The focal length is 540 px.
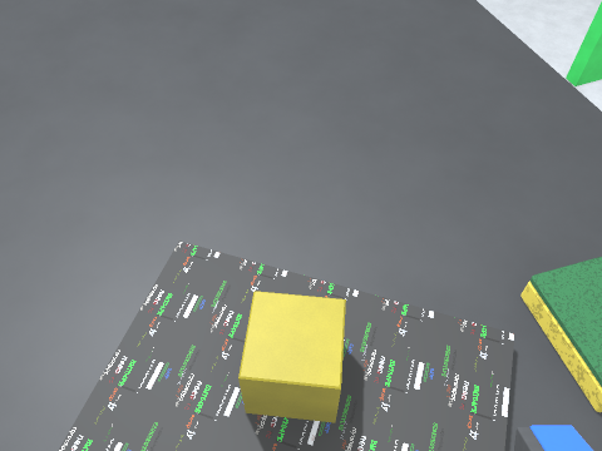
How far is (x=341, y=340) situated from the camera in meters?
0.28

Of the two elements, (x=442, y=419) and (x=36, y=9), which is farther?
(x=36, y=9)

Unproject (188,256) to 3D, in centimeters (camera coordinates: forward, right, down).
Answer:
(37.8, -7.9, 2.2)

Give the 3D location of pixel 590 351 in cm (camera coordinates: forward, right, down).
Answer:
(32.6, 17.2, 7.5)

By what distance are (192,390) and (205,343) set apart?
30 millimetres

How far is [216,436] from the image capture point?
0.30 meters

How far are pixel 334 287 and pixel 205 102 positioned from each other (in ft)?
0.80

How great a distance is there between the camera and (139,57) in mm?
552

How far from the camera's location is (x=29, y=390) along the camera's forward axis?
0.33 metres

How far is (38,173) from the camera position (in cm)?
44.9

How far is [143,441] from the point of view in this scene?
0.982ft

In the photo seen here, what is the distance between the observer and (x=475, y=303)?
375mm

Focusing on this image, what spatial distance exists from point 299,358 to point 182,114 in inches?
11.79

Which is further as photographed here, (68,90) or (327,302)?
(68,90)

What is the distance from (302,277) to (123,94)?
0.910ft

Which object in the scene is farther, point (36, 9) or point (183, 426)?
point (36, 9)

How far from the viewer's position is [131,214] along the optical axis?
0.42 m
